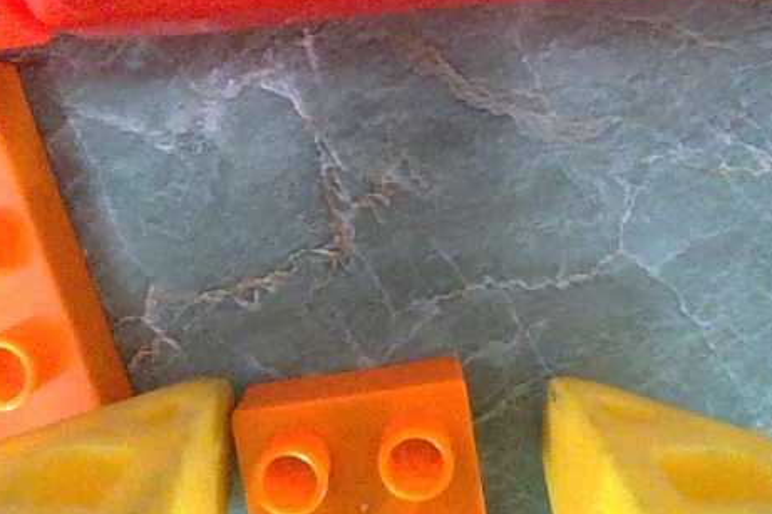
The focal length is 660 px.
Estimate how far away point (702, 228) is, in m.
0.09
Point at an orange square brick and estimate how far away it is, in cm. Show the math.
Pixel: (357, 461)
Edges: (246, 495), (476, 462)
Span in the image = √((476 − 246)² + (495 − 462)²) = 232 px
Physical span ≈ 3.1 cm
Depth = focal length × physical span ÷ span in the image = 660 × 3.1 ÷ 232 = 8.8 cm
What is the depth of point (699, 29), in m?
0.09
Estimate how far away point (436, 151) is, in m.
0.09
